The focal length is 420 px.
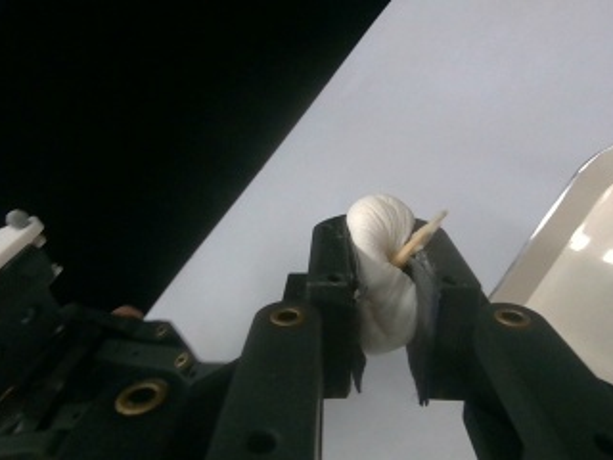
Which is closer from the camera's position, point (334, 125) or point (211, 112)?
point (334, 125)

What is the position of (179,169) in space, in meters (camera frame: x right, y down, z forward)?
(-0.225, -0.108, 0.758)

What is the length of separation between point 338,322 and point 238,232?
0.366 metres

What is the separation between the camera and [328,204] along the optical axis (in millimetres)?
357

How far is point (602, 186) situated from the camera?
0.649ft

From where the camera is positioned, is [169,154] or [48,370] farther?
[169,154]

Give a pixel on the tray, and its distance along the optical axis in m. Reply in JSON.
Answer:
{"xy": [602, 167], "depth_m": 0.195}

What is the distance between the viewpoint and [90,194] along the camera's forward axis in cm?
73.0

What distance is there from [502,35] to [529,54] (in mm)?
41

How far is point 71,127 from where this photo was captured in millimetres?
684

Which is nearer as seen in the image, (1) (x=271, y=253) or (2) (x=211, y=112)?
(1) (x=271, y=253)

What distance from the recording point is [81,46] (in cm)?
65.0

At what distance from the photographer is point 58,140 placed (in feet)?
2.250

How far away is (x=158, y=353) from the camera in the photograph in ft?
0.623

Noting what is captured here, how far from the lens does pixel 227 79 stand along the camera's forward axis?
2.389ft

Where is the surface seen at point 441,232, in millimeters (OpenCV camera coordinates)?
(34, 1, 103)

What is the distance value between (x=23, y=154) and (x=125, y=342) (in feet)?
2.054

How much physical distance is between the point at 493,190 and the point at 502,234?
0.109 ft
